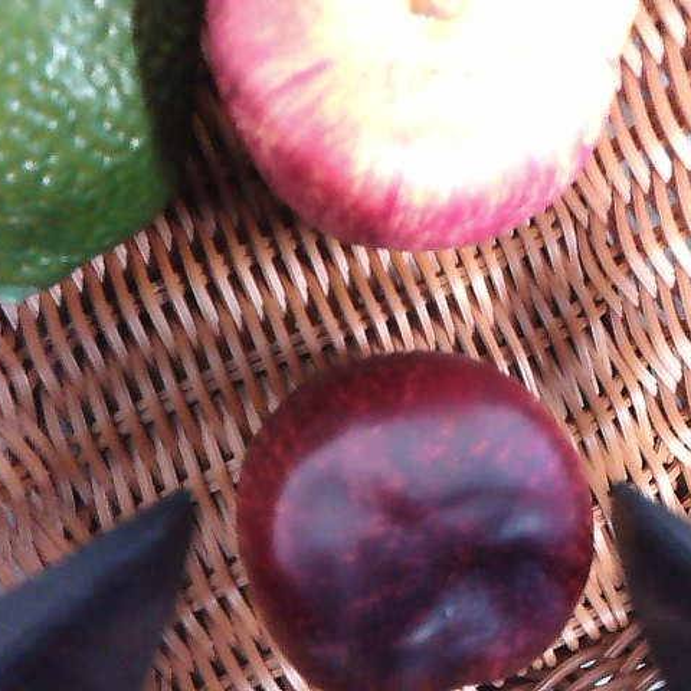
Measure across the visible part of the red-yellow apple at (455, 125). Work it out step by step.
True span ≈ 5.7 cm
Opposite edges: (235, 125), (602, 125)
Span in pixels = 602 − 235 = 367 px
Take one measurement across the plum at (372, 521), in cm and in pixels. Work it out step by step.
True span ≈ 5.6 cm
Opposite edges: (236, 521), (592, 521)
Span in pixels = 592 − 236 = 356 px
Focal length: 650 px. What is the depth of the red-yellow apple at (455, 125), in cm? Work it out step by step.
Distance from the camera = focal length × true span / span in pixels = 650 × 5.7 / 367 = 10.1 cm
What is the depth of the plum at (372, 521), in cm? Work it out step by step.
Distance from the camera = focal length × true span / span in pixels = 650 × 5.6 / 356 = 10.2 cm
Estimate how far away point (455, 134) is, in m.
0.09
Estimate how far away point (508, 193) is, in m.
0.10
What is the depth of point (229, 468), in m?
0.15
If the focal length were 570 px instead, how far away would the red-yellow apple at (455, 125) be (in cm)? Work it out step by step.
Distance from the camera = focal length × true span / span in pixels = 570 × 5.7 / 367 = 8.9 cm
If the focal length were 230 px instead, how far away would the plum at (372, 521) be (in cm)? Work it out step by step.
Distance from the camera = focal length × true span / span in pixels = 230 × 5.6 / 356 = 3.6 cm
